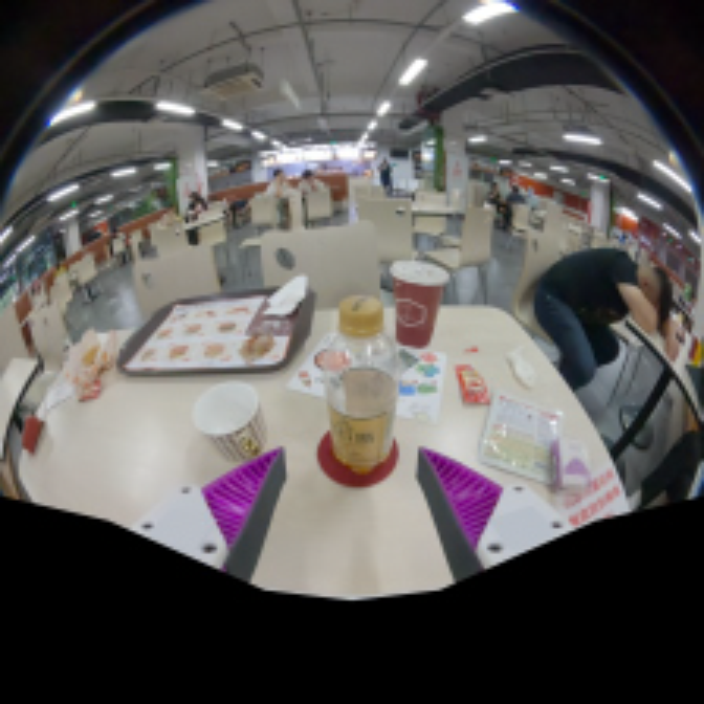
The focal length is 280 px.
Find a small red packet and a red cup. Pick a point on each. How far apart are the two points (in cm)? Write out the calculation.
Small red packet: pixel (469, 385), depth: about 36.5 cm
Red cup: pixel (416, 303), depth: about 39.3 cm
Offset in the image plane: about 13.9 cm
Depth offset = 39.3 - 36.5 = 2.8 cm
Straight-line distance = sqrt(offset in the image plane^2 + depth offset^2) = sqrt(13.9^2 + 2.8^2) = 14.2 cm
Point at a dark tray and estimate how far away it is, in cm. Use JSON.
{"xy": [209, 334], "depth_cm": 49.0}
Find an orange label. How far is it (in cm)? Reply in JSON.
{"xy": [363, 435], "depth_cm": 20.3}
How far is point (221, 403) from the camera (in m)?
0.30
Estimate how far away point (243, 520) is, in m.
0.08
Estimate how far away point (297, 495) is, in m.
0.25
